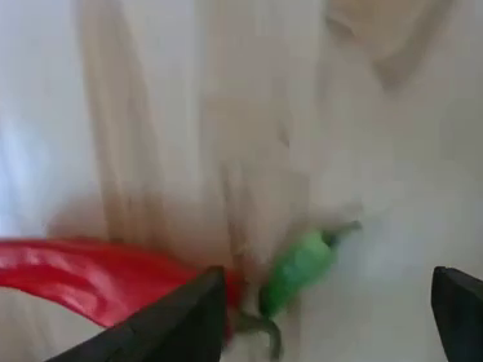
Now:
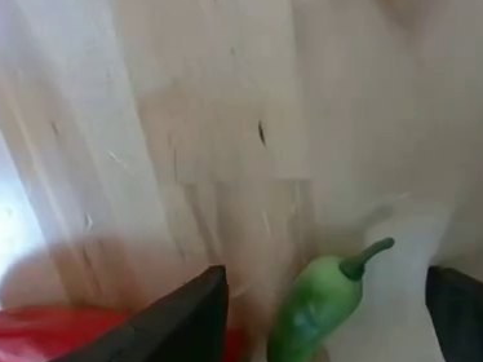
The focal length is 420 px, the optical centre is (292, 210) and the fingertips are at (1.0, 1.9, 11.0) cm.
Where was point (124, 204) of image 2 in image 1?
[171, 170]
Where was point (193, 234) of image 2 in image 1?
[218, 199]
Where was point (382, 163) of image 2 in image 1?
[361, 170]
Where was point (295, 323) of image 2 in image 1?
[283, 274]
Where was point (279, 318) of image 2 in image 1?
[271, 269]
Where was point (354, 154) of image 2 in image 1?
[343, 162]
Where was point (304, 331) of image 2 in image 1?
[288, 280]
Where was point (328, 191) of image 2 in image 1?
[322, 184]
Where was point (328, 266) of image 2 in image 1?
[313, 235]
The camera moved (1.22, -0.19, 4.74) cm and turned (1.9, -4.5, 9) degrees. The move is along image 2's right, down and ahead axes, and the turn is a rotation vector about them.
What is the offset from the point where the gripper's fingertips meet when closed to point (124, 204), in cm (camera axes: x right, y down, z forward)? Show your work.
Match in image 1: (171, 170)
Lens distortion: small
With the camera's turn undone = (171, 170) rotated by (-1.9, 4.5, -9) degrees = (203, 201)
Disparity in x = 203 - 124 = 79 px
Pixels from centre = 203 - 292 = -89 px
Depth = (focal length * move right - pixels from centre * move ahead) / disparity = (420 * 1.22 - (-89) * 4.74) / 79 = (512.4 - (-421.86)) / 79 = 934.26 / 79 = 11.8 cm
Right of the camera = (x - centre x) * depth / focal length = (124 - 292) * 11.8 / 420 = -4.7 cm
Down from the camera = (y - centre y) * depth / focal length = (204 - 210) * 11.8 / 420 = -0.2 cm
From the fingertips = (right, down, depth) - fingertips = (-4.7, -0.2, 11.8) - (1.0, 1.9, 11.0) = (-5.7, -2.1, 0.8) cm
Between the fingers? no
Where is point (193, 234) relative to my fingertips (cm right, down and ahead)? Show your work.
Match in image 1: (218, 199)
Lens distortion: small
With the camera's turn undone = (218, 199) rotated by (-1.9, 4.5, -9) degrees = (252, 222)
Disparity in x = 252 - 193 = 59 px
Pixels from centre = 252 - 292 = -40 px
Depth = (focal length * move right - pixels from centre * move ahead) / disparity = (420 * 1.22 - (-40) * 4.74) / 59 = (512.4 - (-189.6)) / 59 = 702 / 59 = 11.9 cm
Right of the camera = (x - centre x) * depth / focal length = (193 - 292) * 11.9 / 420 = -2.8 cm
Down from the camera = (y - centre y) * depth / focal length = (234 - 210) * 11.9 / 420 = 0.7 cm
From the fingertips = (right, down, depth) - fingertips = (-2.8, 0.7, 11.9) - (1.0, 1.9, 11.0) = (-3.8, -1.2, 0.9) cm
Between the fingers? maybe
